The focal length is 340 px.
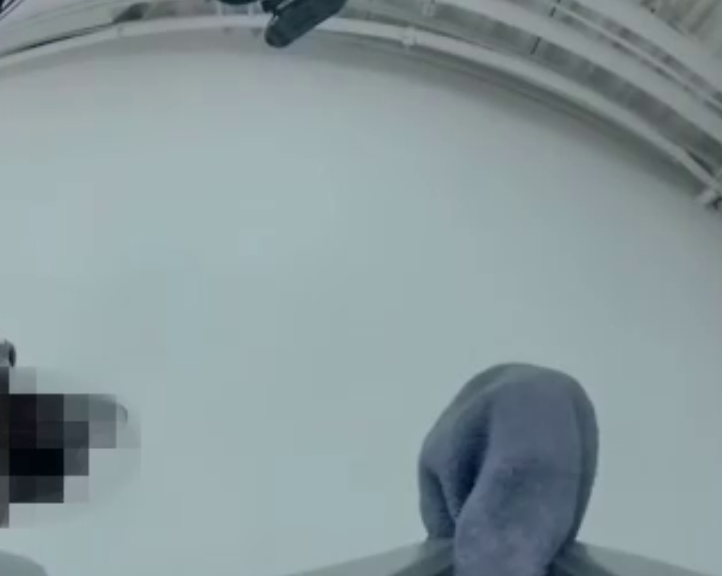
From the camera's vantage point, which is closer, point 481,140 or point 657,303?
point 657,303

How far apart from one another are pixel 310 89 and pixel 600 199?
3.282ft

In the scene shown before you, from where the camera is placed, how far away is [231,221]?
83.7cm

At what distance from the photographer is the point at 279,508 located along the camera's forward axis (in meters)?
0.508

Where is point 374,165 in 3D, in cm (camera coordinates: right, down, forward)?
(2.5, -32.4, 94.4)

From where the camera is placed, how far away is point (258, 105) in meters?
1.099

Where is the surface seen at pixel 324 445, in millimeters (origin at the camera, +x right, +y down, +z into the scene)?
(-74, 259, 566)

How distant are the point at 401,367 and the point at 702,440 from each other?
819 millimetres

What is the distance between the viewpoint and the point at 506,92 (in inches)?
48.88

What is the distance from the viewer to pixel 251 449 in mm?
566

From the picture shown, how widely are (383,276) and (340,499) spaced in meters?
0.445

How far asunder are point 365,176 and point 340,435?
2.080ft

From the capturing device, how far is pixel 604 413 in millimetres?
578

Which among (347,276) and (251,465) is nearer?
(251,465)

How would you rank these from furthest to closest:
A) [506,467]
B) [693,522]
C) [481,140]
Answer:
[481,140] → [693,522] → [506,467]

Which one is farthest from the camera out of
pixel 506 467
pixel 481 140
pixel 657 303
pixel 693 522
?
pixel 481 140

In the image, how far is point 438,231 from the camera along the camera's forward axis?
82.6cm

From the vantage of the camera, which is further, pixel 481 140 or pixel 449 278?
pixel 481 140

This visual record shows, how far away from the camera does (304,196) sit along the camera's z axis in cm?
87.6

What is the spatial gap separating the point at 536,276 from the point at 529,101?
0.885 m

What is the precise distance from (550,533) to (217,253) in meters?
0.818

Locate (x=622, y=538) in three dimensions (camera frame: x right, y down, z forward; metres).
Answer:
(0.496, 0.504, 0.428)

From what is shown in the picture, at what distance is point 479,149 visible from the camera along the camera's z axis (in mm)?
1018
